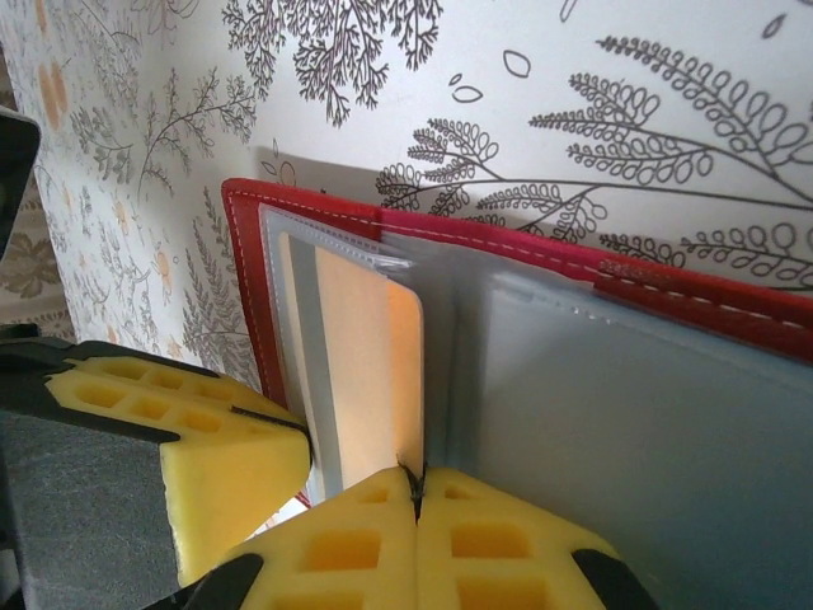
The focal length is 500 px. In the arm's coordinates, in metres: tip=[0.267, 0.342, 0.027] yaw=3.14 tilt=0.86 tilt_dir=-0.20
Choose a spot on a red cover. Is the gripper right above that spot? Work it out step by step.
Red cover: at (247, 280)
Where the gripper would land: (452, 472)
Offset right in the image ~ -0.075 m
Offset up in the image ~ 0.029 m
Image right, in the arm's axes = (cos(yaw), sin(yaw)) = (cos(3.14), sin(3.14)) = (-1.000, 0.002)
Image up, in the arm's axes = (-sin(yaw), cos(yaw)) = (-0.002, -1.000)
Move = offset right * image right + offset up * image up = -0.075 * (-1.000, 0.002) + 0.029 * (-0.002, -1.000) = (0.075, -0.029) m
Target = tip + move = (0.267, 0.342) + (0.075, -0.029) = (0.342, 0.313) m
Distance to move = sqrt(0.075**2 + (-0.029)**2) = 0.080 m
Lined up (within 0.02 m)? 0.080 >= 0.02, so no
